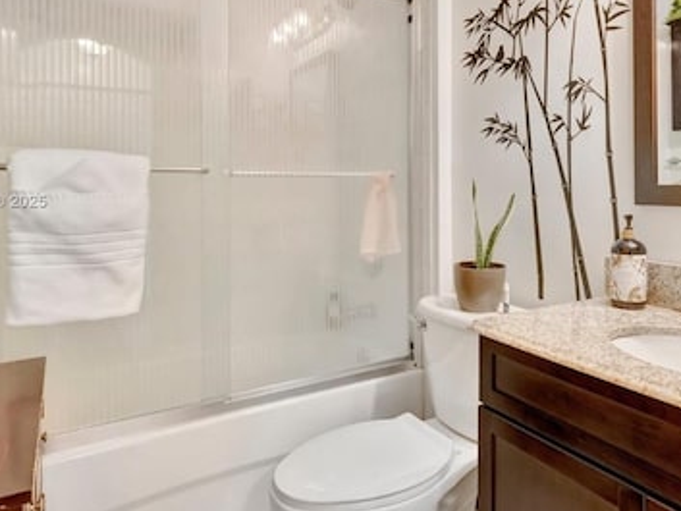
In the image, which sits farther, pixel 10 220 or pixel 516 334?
pixel 10 220

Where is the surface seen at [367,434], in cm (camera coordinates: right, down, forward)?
(9, 51, 162)

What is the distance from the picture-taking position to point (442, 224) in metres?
1.96

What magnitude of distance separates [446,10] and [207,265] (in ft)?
4.13

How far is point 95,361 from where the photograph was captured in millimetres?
1817

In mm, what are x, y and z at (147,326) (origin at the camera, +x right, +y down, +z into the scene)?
(-591, 214, 1830)

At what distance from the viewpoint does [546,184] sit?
153cm

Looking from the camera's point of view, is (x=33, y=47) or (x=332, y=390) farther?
(x=332, y=390)

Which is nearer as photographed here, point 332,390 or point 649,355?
point 649,355

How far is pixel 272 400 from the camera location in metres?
1.89

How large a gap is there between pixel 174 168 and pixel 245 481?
40.1 inches

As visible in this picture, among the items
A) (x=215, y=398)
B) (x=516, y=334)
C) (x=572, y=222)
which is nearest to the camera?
(x=516, y=334)

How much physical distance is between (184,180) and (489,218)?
1.02 metres

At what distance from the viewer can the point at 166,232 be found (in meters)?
1.81

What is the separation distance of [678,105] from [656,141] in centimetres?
10

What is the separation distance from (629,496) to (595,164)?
2.92 ft

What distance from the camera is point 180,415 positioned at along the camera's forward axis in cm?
178

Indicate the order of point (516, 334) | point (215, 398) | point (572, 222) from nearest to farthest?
point (516, 334) < point (572, 222) < point (215, 398)

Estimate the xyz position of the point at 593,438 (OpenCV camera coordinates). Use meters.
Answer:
(0.42, 0.30, 0.85)

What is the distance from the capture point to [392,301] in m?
2.14

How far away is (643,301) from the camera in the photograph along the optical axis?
1.18 m

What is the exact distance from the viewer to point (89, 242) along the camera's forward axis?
62.7 inches

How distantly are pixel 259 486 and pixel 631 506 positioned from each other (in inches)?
51.7
